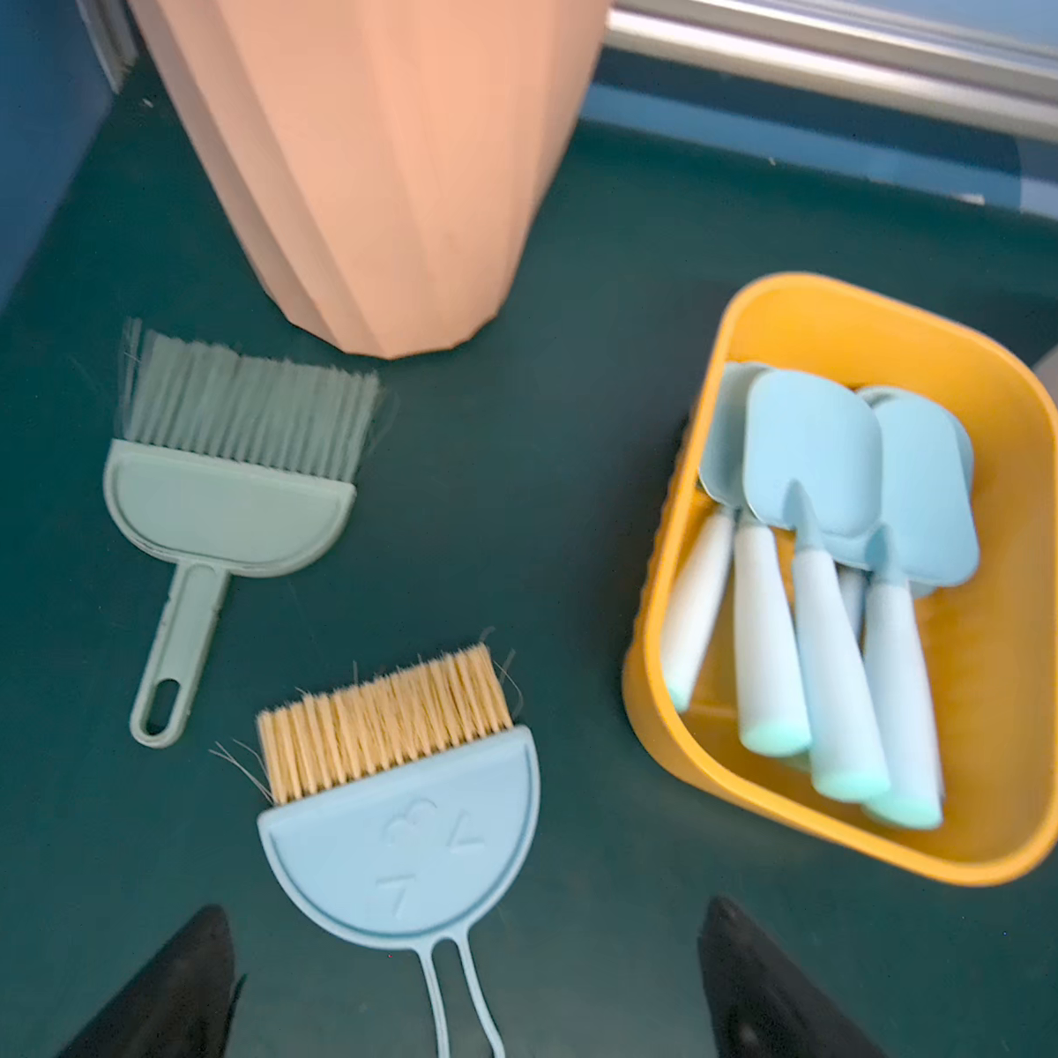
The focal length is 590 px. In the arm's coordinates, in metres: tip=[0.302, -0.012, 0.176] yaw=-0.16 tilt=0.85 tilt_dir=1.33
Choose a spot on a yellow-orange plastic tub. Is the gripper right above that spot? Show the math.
Yellow-orange plastic tub: at (1022, 640)
Where the gripper would land: (435, 842)
Error right in the picture ≈ 0.241 m
Error up in the picture ≈ 0.071 m
Picture right, in the arm's axes = (cos(yaw), sin(yaw)) = (cos(-0.16), sin(-0.16)) = (0.987, -0.159)
Picture up, in the arm's axes = (-sin(yaw), cos(yaw)) = (0.159, 0.987)
Move = error right * picture right + error up * picture up = 0.241 * (0.987, -0.159) + 0.071 * (0.159, 0.987) = (0.249, 0.032) m
Goal = tip + move = (0.302, -0.012) + (0.249, 0.032) = (0.551, 0.020) m
Length of the move = sqrt(0.249^2 + 0.032^2) = 0.251 m
Lined up (within 0.02 m)? 0.251 >= 0.02, so no
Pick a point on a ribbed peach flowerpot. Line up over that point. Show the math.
Ribbed peach flowerpot: at (383, 164)
Where the gripper would land: (435, 842)
Error right in the picture ≈ -0.026 m
Error up in the picture ≈ 0.217 m
Picture right, in the arm's axes = (cos(yaw), sin(yaw)) = (cos(-0.16), sin(-0.16)) = (0.987, -0.159)
Picture up, in the arm's axes = (-sin(yaw), cos(yaw)) = (0.159, 0.987)
Move = error right * picture right + error up * picture up = -0.026 * (0.987, -0.159) + 0.217 * (0.159, 0.987) = (0.009, 0.218) m
Goal = tip + move = (0.302, -0.012) + (0.009, 0.218) = (0.311, 0.206) m
Length of the move = sqrt(0.009^2 + 0.218^2) = 0.218 m
Lined up before moving (within 0.02 m)? 0.218 >= 0.02, so no
